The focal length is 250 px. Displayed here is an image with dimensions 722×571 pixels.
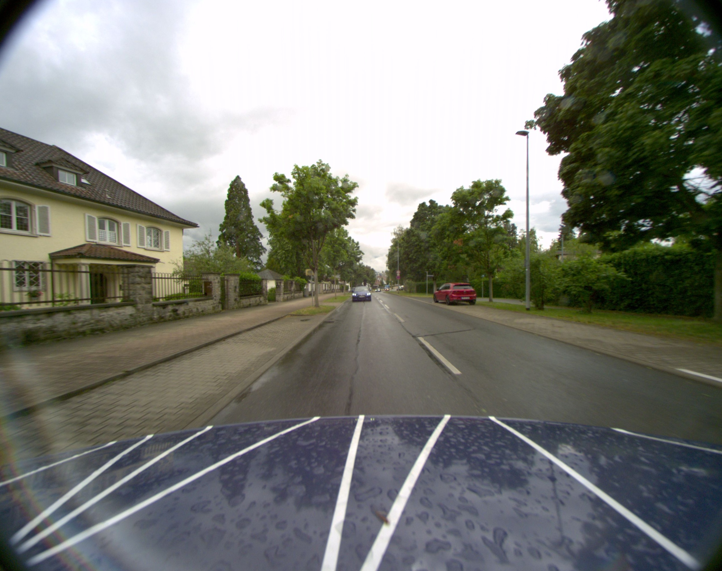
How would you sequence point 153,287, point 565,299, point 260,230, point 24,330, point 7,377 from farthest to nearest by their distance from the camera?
point 260,230 → point 565,299 → point 153,287 → point 24,330 → point 7,377

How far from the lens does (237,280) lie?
14782 mm

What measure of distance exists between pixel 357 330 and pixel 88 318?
7.58 metres

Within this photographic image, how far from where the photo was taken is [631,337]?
266 inches

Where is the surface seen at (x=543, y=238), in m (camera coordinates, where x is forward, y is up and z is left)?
(28.92, 5.70, -20.69)

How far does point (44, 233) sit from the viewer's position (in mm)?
12581

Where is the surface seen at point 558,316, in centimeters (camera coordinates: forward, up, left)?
(1095, -120, -847)

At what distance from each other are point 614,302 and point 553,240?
55.1ft

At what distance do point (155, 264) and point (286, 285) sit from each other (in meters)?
10.3

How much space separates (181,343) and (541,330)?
10.4 metres

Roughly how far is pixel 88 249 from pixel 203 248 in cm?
528

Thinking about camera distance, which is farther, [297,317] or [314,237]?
[314,237]

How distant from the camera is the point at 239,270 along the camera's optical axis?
16563mm

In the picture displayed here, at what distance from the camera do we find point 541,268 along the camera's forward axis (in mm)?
12877

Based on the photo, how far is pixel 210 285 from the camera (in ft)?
40.1

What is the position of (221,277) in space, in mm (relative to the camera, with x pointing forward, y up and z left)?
(14406, 618, 8036)

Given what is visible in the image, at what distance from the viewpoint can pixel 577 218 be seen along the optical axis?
748 centimetres

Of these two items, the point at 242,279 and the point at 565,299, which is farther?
the point at 565,299

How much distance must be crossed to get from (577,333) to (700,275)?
752 centimetres

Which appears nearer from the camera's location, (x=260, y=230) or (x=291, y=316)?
(x=291, y=316)

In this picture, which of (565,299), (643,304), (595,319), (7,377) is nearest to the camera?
(7,377)

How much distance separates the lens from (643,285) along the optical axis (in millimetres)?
11926

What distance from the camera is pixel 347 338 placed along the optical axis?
797 cm
